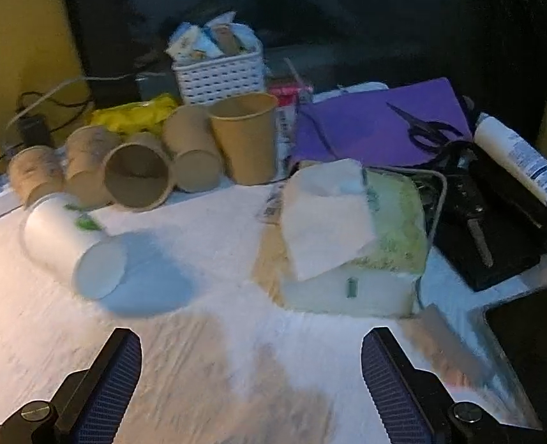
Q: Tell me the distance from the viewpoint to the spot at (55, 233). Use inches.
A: Around 10.8 in.
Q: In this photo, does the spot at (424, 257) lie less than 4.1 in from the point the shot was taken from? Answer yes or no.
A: no
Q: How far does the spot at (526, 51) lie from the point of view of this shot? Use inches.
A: The depth is 26.9 in.
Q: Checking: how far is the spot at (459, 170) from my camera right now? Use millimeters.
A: That's 329 mm.
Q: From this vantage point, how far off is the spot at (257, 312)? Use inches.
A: 10.7 in from the camera.
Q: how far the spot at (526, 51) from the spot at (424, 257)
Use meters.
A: About 0.758 m apart.
